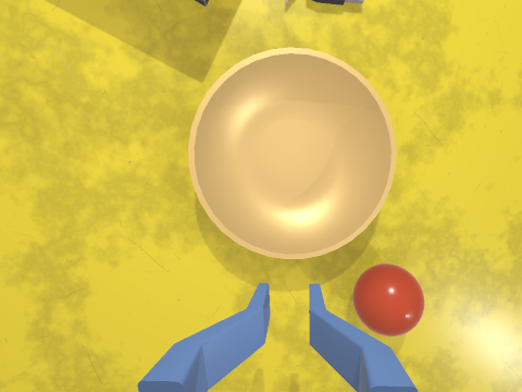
(1) Is the ball still farther away than 7.7 centimeters along the line the tool tip is pointing?
Solution: no
(2) how much to move the arm left or right and up or down so it lines up with the surface at (190, 147)
Solution: left 5 centimeters, then up 6 centimeters
(3) pointing at the surface at (353, 39): required horizontal and vertical move
Solution: right 3 centimeters, then up 11 centimeters
(4) How far must the end effector move forward until its tips are level with the bowl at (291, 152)?
Solution: 8 centimeters
(5) Is the surface at (190, 147) still farther away than 3 centimeters along the line the tool tip is pointing?
Solution: yes
